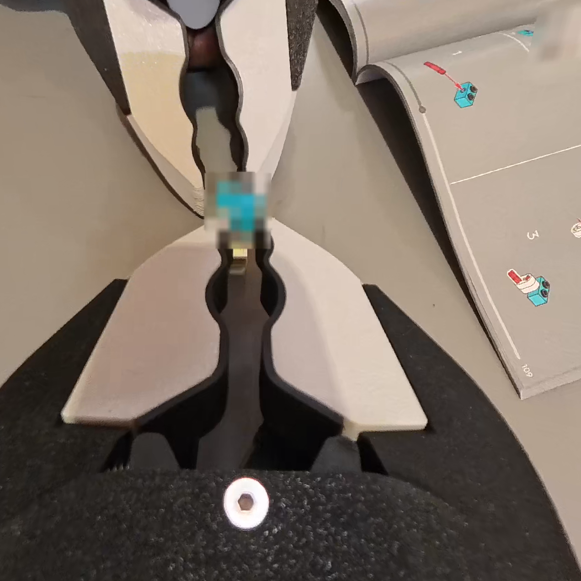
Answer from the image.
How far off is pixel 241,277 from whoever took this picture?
17.3 cm
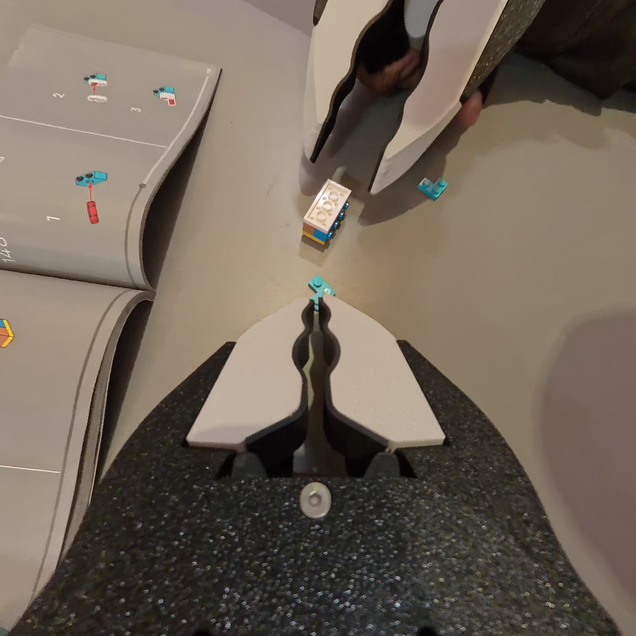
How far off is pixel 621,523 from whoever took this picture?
14.8 cm
